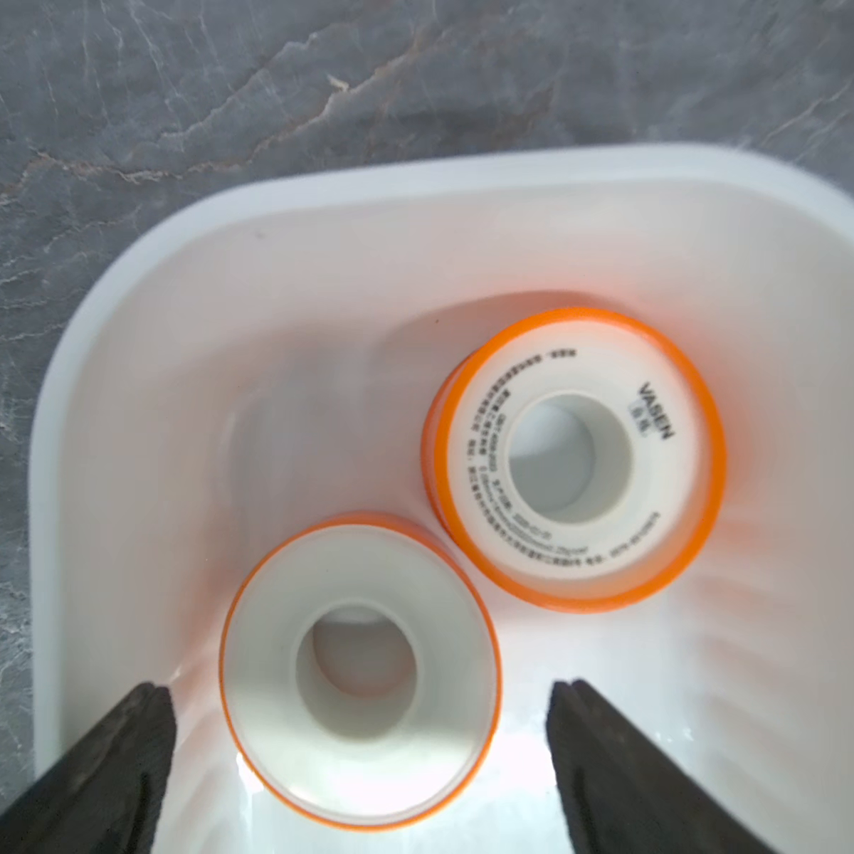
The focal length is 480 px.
**open gripper how much for the roll? (Unit: centimetres) Return JSON.**
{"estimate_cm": 7}

**closer one? the storage box / the roll
Return JSON.**
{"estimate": "storage box"}

